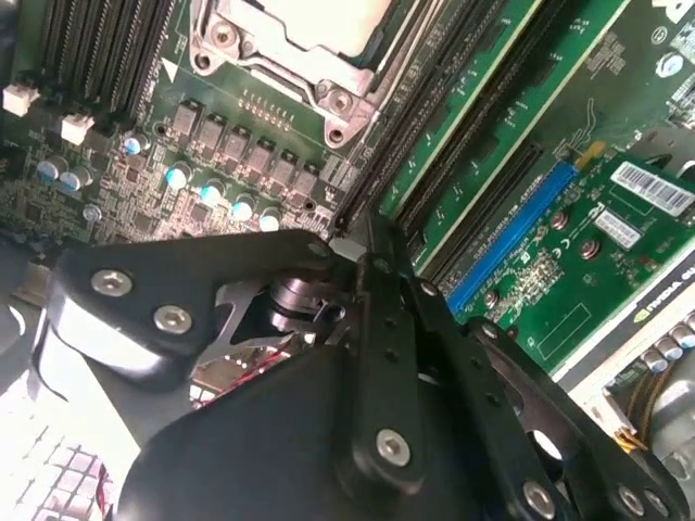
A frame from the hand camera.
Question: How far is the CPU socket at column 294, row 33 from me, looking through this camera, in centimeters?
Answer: Around 14.7 cm.

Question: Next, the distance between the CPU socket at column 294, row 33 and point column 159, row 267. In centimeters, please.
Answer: The distance is about 10.3 cm.

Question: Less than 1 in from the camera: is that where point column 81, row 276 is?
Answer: Nope

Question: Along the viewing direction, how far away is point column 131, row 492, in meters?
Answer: Somewhere near 0.051 m.

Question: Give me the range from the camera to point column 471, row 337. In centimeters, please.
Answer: Point column 471, row 337 sits about 11.9 cm away.

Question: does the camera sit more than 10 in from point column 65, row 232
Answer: Nope

